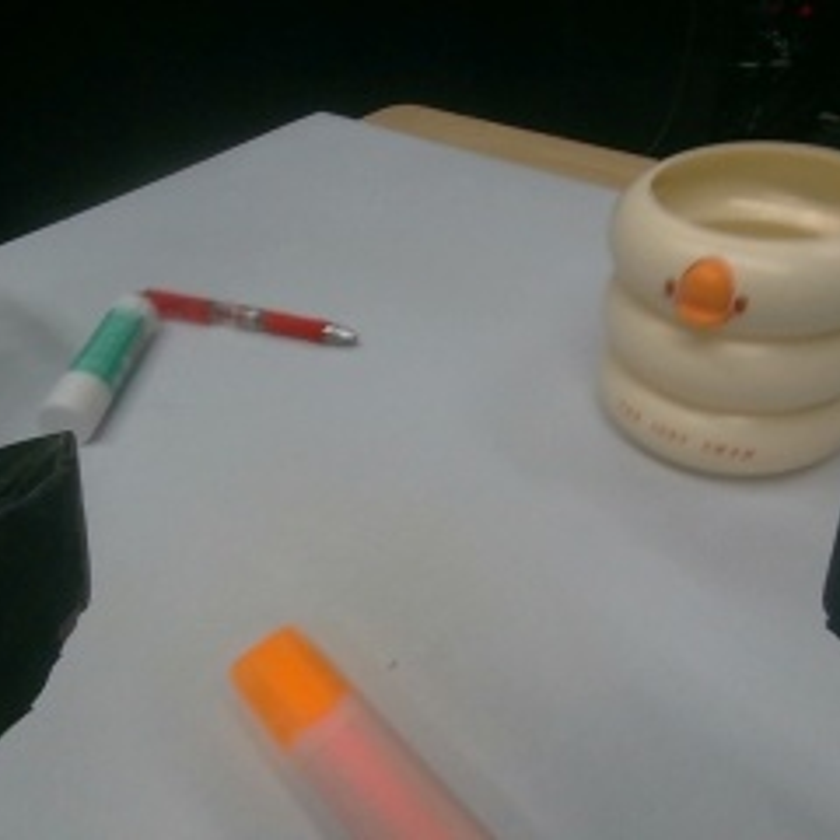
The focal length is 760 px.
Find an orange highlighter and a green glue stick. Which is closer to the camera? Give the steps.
Orange highlighter: at (365, 775), depth ≈ 20.9 cm
Green glue stick: at (85, 390), depth ≈ 35.2 cm
Comparison: 20.9 < 35.2
Answer: orange highlighter
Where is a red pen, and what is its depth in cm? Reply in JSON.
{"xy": [180, 306], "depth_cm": 43.0}
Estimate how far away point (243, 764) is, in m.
0.23
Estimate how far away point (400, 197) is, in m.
0.53
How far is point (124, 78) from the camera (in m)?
1.07
